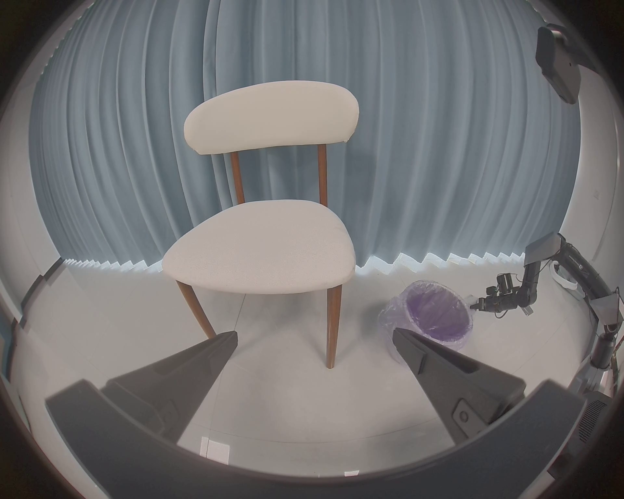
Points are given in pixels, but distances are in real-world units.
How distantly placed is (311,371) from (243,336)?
29.3cm

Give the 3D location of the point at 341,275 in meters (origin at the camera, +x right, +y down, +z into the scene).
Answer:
(0.045, 0.039, 0.260)

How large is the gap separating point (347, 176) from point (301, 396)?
84.8cm

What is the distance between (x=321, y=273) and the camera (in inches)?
10.14

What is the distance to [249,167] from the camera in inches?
22.69

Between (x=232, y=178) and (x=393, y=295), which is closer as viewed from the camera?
(x=232, y=178)

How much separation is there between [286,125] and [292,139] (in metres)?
0.042

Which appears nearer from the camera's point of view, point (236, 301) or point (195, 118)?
point (195, 118)

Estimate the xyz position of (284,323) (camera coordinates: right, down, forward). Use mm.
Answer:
(-111, 300, 645)

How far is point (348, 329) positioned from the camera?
62.1 cm

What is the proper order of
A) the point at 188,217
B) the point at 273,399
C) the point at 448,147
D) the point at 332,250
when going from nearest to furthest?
the point at 332,250
the point at 273,399
the point at 448,147
the point at 188,217

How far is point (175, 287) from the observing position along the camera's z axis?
76.2 cm

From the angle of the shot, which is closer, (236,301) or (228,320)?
(228,320)

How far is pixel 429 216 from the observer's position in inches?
29.45

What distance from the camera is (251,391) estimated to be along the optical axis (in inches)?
16.77

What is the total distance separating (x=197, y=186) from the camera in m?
0.625

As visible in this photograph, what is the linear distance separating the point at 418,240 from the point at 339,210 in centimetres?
49.0

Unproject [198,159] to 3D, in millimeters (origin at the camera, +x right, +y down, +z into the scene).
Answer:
(-476, -380, 563)

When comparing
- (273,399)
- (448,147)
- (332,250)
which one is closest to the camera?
(332,250)

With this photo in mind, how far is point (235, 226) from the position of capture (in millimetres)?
380

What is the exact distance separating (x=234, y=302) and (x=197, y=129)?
69.2cm

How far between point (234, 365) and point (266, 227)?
0.510 metres

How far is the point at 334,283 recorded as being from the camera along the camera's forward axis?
0.257 metres
